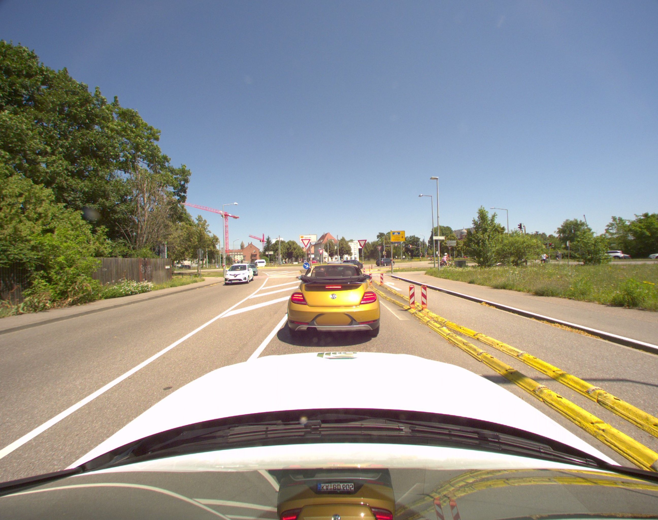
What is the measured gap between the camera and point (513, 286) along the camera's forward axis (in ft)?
33.4

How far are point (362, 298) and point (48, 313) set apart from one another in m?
11.1

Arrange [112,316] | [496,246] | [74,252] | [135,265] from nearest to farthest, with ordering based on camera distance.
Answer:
[112,316] → [74,252] → [135,265] → [496,246]

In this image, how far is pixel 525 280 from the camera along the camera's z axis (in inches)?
441

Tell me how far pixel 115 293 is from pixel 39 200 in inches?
210

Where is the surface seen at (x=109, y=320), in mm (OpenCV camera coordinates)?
(-6805, 1846, 7489)

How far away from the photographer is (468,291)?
10214 millimetres

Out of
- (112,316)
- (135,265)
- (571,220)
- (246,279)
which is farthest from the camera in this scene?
(571,220)

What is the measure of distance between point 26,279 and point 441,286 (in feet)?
56.5

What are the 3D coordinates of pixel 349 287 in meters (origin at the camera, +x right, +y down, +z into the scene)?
(0.30, 0.54, 4.70)

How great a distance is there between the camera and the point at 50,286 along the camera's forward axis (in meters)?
9.77

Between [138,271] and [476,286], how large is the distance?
1895 cm

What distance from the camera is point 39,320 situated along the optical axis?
7387 millimetres

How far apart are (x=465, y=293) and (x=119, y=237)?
81.5ft

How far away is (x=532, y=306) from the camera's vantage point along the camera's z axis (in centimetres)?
691

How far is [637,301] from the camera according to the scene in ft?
20.1

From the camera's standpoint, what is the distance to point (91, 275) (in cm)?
1078

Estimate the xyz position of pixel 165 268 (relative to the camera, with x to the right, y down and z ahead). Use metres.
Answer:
(-12.14, 0.71, 17.83)

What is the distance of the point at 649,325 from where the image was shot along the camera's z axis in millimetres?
4825

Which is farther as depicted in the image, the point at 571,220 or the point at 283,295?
the point at 571,220

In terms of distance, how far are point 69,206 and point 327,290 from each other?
1969 cm

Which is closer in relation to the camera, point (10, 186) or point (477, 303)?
point (477, 303)
